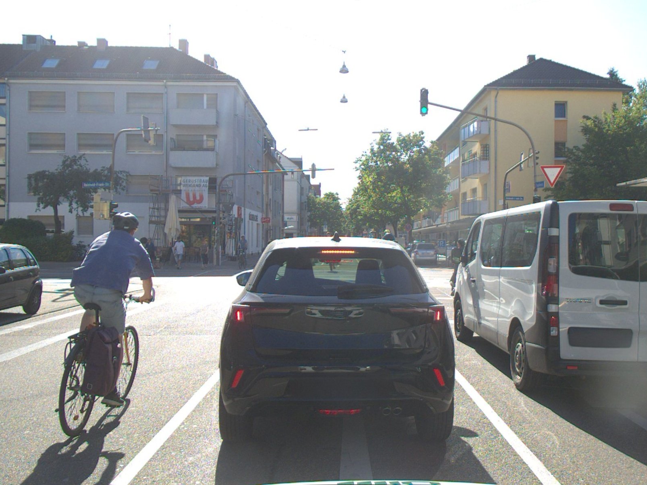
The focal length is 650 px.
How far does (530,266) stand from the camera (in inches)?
266

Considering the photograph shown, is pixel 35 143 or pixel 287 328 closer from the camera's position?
pixel 287 328

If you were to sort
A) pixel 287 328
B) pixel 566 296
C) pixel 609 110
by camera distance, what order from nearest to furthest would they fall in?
pixel 287 328 < pixel 566 296 < pixel 609 110

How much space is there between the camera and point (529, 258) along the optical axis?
735 cm

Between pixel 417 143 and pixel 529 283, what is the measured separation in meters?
51.1

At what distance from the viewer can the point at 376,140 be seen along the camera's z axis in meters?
57.7

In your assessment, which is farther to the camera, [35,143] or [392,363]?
[35,143]

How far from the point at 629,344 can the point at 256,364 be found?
3718 mm

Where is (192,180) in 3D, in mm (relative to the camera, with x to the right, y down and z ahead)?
(-8871, -4017, 44753)

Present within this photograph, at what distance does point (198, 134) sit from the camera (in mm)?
47154

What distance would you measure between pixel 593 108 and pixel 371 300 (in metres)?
47.0

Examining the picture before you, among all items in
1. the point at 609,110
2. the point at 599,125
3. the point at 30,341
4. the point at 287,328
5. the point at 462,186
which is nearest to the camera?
the point at 287,328

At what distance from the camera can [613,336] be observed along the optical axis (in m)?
5.89

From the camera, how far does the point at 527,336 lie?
6.84 metres

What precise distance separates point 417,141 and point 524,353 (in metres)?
50.5

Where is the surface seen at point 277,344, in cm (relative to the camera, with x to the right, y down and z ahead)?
(-32, 68, 457)

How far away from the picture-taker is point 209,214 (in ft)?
155

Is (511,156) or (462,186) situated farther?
(462,186)

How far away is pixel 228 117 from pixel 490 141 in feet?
62.3

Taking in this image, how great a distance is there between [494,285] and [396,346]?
153 inches

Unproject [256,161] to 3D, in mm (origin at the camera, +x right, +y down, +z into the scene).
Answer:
(-5984, -6956, 59023)

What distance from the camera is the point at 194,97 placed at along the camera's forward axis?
47.4 meters

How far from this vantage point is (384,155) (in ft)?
181
